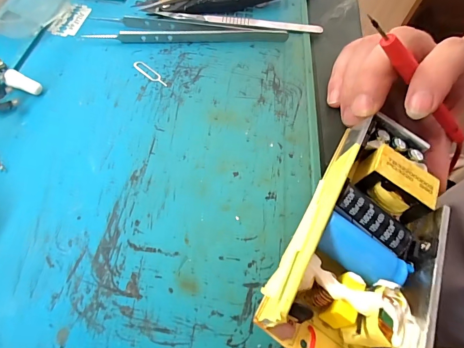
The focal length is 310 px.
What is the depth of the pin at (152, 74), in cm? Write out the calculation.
Edge pixels: (134, 62), (166, 86)
Real size ≈ 2.9 cm
Size in the image = √((166 - 134)² + (86 - 62)²) = 40 px
Depth = focal length · real size / size in the image = 310 · 2.9 / 40 = 22.5 cm
